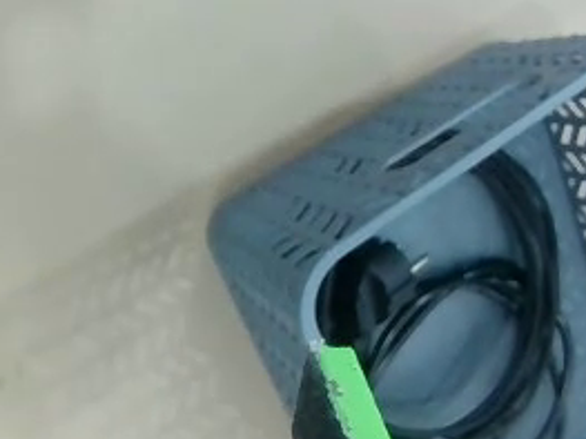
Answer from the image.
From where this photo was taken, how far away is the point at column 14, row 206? ~33.7 centimetres
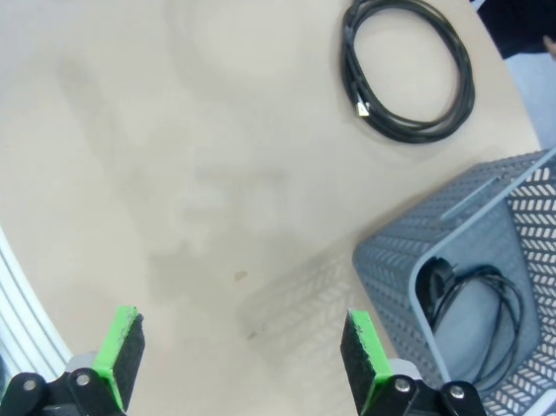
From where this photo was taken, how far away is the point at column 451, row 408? ~7.4 centimetres
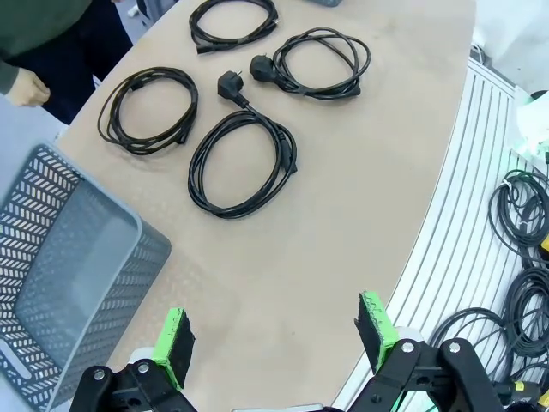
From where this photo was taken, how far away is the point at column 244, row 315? ~39.3 centimetres
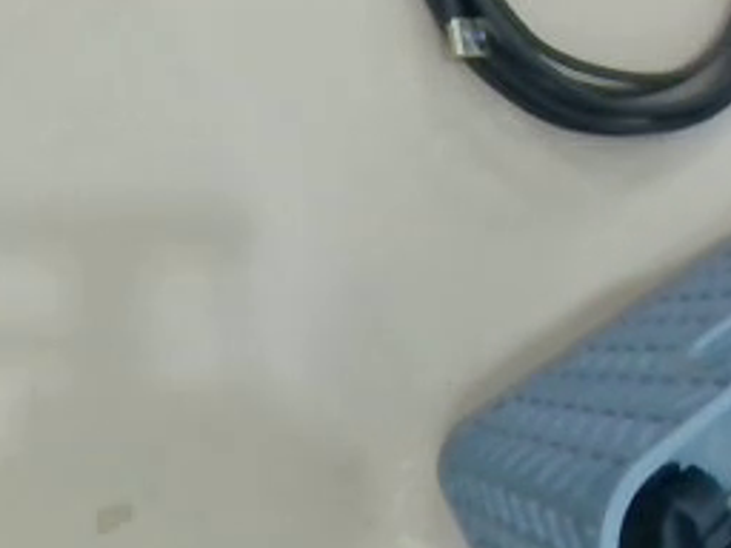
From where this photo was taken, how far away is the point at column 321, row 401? ~33.0 centimetres
